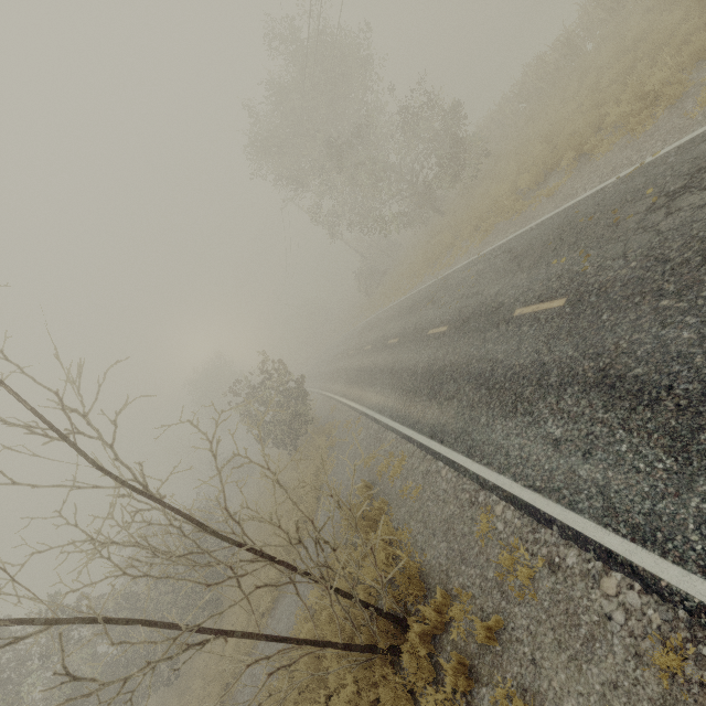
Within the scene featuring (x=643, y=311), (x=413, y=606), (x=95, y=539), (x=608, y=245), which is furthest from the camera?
(x=608, y=245)

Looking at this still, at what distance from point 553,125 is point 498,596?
17.8 metres

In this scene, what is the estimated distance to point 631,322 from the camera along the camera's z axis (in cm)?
516

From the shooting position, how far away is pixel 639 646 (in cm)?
332

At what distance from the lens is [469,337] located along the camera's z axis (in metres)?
9.81

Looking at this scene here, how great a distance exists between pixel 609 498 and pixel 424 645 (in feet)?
11.6

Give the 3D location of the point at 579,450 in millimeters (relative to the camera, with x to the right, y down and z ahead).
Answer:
(3088, 1330, 4809)

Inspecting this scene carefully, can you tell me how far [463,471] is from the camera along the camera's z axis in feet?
22.9

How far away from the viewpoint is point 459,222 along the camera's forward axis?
18797 mm

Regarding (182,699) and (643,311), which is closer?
(643,311)

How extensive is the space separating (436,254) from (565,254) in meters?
12.6

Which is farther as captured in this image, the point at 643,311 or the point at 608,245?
the point at 608,245

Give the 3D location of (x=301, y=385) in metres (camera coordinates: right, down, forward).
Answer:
(-3.12, 1.98, 21.48)

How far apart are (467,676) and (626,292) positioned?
5940 mm

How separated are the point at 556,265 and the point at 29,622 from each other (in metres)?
10.3

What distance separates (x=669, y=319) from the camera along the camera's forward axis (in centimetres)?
465

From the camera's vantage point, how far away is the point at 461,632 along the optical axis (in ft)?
16.4

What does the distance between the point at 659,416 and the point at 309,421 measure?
1783cm

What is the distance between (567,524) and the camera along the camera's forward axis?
4449 mm

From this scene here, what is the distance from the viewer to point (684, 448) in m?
3.71

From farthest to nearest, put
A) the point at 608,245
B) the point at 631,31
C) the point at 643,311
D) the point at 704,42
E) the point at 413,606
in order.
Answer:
the point at 631,31, the point at 704,42, the point at 608,245, the point at 413,606, the point at 643,311

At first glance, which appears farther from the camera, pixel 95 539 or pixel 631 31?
pixel 631 31
